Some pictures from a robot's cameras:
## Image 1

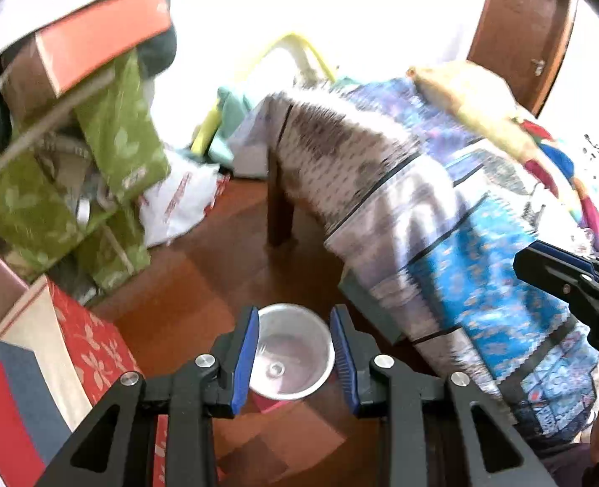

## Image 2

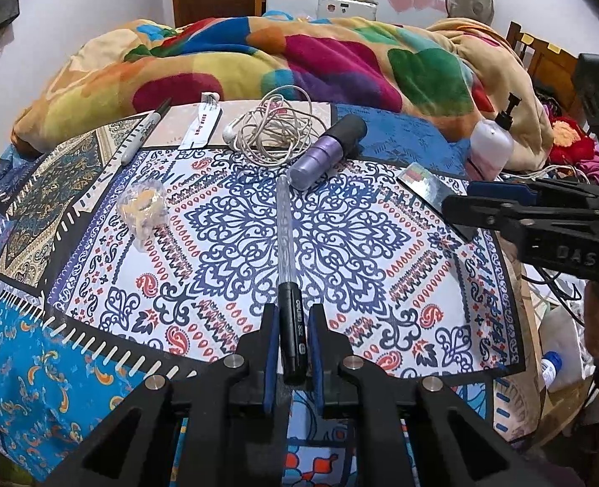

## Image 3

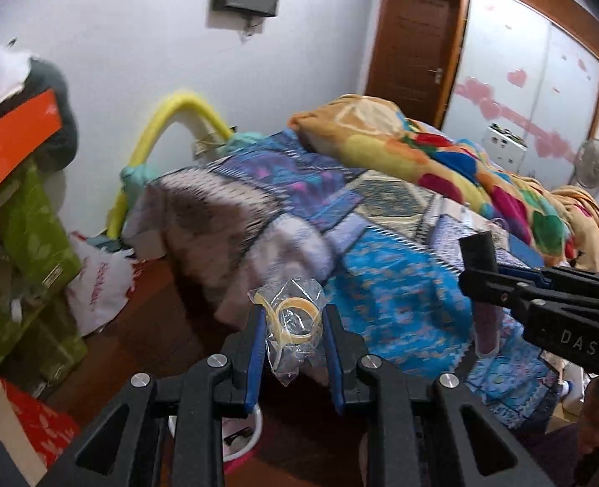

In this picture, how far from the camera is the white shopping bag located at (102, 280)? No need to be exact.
That's 62 cm.
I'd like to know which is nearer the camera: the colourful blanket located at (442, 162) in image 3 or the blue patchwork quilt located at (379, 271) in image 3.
Pretty sure it's the blue patchwork quilt.
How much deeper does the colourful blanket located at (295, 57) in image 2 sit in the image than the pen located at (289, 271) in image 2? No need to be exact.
Approximately 16 cm.
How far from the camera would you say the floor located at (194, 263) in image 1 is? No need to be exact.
Around 75 cm.
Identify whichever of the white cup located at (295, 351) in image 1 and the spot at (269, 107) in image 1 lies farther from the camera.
The white cup located at (295, 351) in image 1 is more distant.
